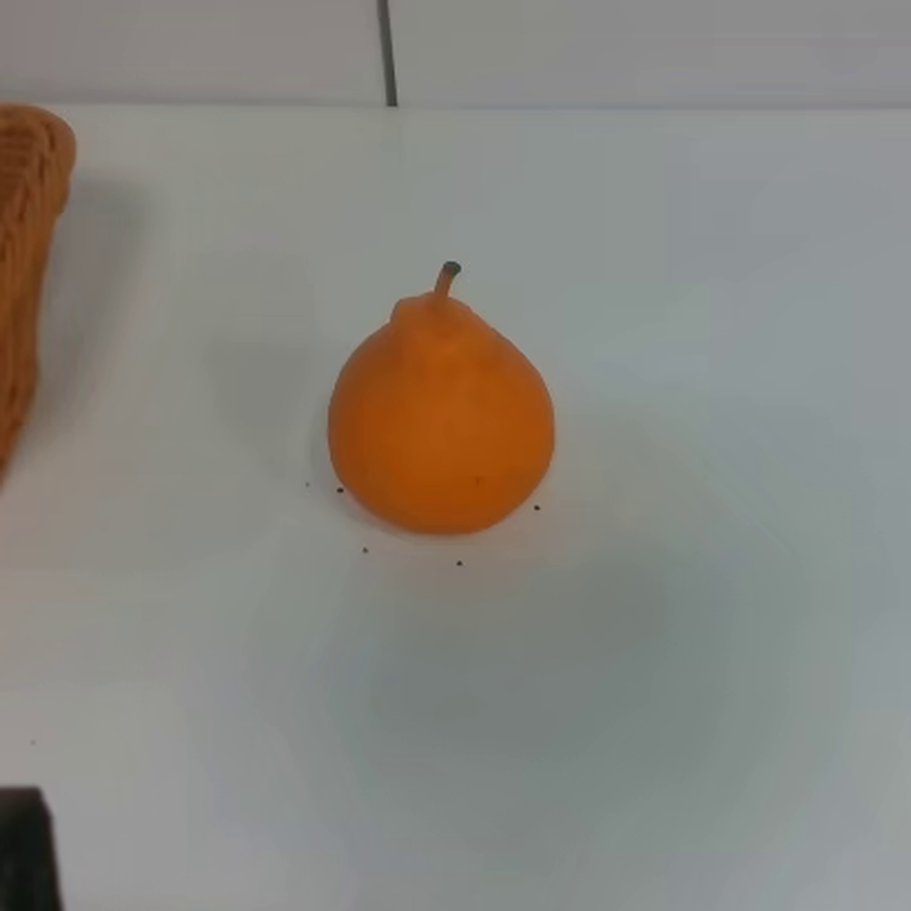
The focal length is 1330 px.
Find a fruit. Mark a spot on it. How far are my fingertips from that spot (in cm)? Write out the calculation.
Where the fingertips would meet: at (570, 883), depth ≈ 12.0 cm
Fruit: at (442, 411), depth ≈ 45.5 cm
Ahead = object depth - fingertip depth = 45.5 - 12.0 = 33.5 cm
Right of the fingertips ≈ -3.1 cm
Down from the fingertips ≈ -7.5 cm
Distance = sqrt(ahead^2 + right^2 + down^2) = sqrt(33.5^2 + (-3.1)^2 + (-7.5)^2) = 34.5 cm
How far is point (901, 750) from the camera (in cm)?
42.1
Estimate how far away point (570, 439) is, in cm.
52.4
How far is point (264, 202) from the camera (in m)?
0.648
